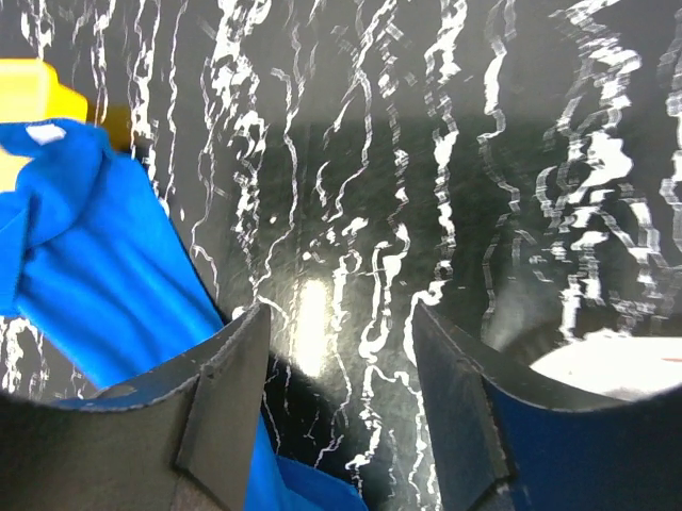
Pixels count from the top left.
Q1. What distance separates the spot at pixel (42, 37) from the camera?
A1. 19.2 in

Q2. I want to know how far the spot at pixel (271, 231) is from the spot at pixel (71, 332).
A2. 7.9 in

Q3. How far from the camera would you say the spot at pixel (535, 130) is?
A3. 13.3 in

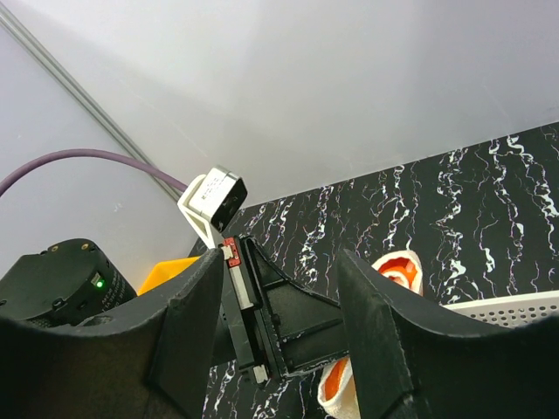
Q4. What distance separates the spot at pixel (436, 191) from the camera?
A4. 30.4 in

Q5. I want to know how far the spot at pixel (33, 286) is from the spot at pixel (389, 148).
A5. 33.0 in

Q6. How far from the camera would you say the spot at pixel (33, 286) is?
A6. 7.2 in

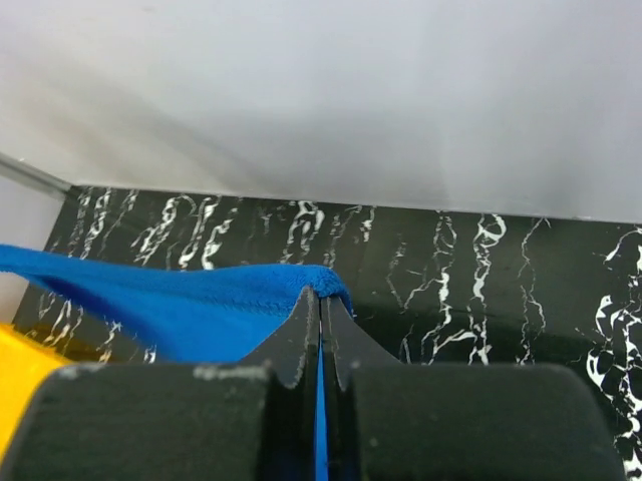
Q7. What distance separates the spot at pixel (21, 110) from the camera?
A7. 17.4 in

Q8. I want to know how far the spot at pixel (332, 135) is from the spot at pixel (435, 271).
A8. 7.0 in

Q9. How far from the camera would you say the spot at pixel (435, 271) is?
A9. 16.1 in

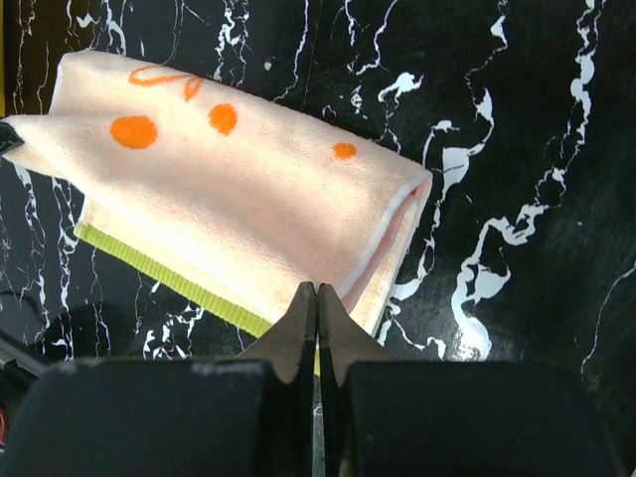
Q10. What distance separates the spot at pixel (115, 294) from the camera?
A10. 12.5 in

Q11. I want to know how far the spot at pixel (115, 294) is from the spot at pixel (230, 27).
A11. 8.8 in

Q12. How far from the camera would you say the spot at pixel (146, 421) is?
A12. 1.2 in

